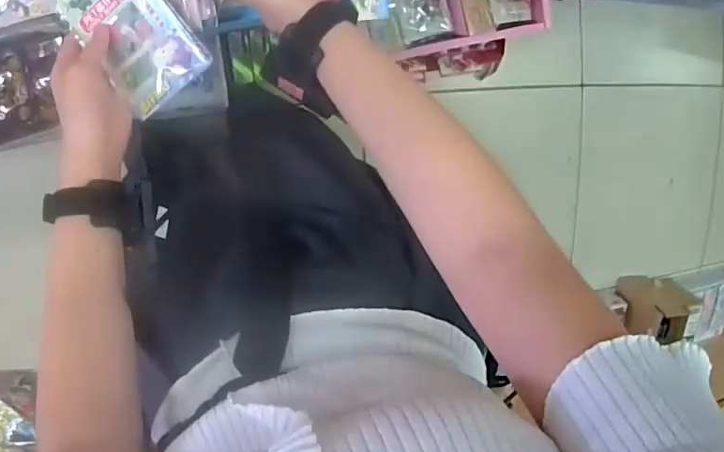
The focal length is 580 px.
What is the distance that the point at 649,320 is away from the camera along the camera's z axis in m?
1.515

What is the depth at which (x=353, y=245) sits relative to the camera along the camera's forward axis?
0.494m

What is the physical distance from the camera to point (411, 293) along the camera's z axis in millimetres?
432

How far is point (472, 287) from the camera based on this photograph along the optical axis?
0.342m

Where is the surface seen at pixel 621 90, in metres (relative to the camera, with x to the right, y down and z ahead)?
(0.740, -0.372, 1.476)

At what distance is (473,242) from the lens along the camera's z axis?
0.345m

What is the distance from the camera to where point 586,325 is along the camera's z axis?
0.952 ft

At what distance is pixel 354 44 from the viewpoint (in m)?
0.376

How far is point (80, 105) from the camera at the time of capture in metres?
0.371

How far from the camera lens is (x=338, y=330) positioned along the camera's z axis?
388 millimetres
